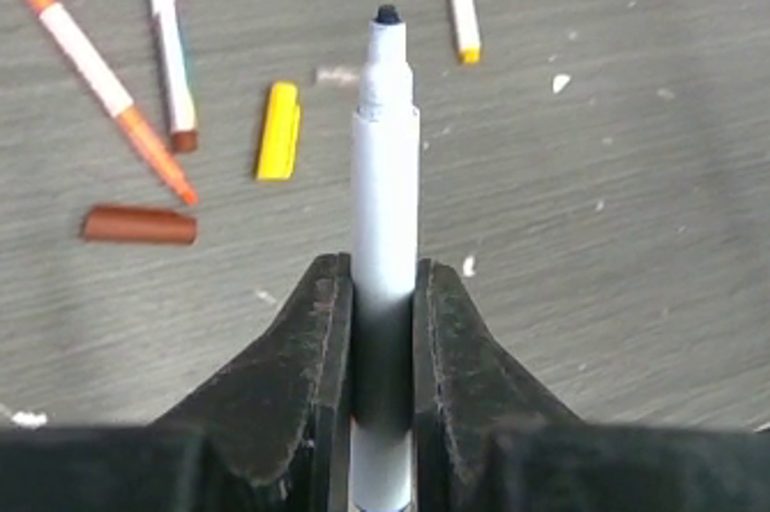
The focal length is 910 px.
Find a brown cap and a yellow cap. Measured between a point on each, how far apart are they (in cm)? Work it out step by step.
Brown cap: pixel (114, 220), depth ≈ 33.8 cm
Yellow cap: pixel (282, 114), depth ≈ 37.4 cm
Gap across the image ≈ 7.3 cm
Depth gap = 37.4 - 33.8 = 3.6 cm
Distance = √(gap across the image² + depth gap²) = √(7.3² + 3.6²) = 8.1 cm
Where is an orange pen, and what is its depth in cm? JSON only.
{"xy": [97, 74], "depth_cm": 35.0}
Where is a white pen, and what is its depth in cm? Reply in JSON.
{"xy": [383, 125], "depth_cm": 11.7}
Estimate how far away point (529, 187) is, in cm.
42.4
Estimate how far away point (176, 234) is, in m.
0.348
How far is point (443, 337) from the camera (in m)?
0.107
